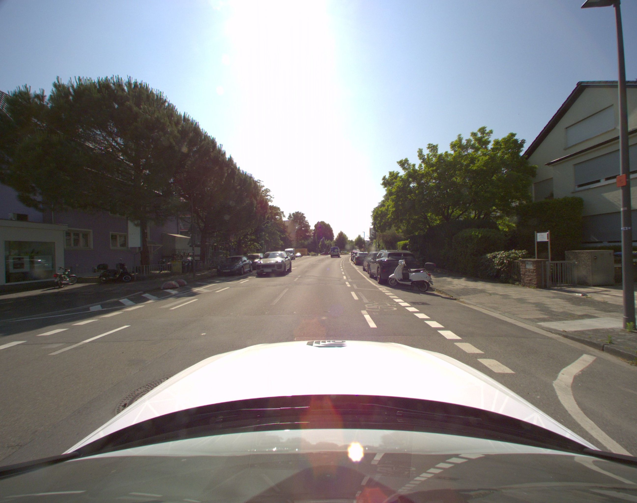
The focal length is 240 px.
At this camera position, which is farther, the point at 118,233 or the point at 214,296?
the point at 118,233

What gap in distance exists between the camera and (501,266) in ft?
32.6

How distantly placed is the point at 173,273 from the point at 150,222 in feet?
17.4

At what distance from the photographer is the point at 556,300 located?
655 cm

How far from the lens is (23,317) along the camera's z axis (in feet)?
22.0

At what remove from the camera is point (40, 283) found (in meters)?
13.3

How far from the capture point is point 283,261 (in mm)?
17091

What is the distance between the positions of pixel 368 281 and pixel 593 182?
13.7 metres

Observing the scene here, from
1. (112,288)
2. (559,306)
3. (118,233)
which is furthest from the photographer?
(118,233)

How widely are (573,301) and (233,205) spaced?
20.6 m

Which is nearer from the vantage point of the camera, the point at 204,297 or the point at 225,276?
the point at 204,297

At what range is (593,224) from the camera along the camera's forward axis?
1202 centimetres

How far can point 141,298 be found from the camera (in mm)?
9028

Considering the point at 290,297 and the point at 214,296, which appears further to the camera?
the point at 214,296

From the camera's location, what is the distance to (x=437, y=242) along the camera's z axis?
52.9 ft

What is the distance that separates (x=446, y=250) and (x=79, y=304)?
56.6ft

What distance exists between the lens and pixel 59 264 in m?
14.3

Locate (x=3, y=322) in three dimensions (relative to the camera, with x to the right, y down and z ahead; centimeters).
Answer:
(-840, 189, 627)

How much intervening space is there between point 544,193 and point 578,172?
349 cm

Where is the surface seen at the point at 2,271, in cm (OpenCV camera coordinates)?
(-1606, 108, 1196)

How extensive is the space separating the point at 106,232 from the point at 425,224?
2544 centimetres

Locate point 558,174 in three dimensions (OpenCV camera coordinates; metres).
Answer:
(13.45, -4.23, 13.59)

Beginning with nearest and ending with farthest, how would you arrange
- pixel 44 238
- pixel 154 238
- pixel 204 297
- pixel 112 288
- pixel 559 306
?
pixel 559 306 → pixel 204 297 → pixel 112 288 → pixel 44 238 → pixel 154 238
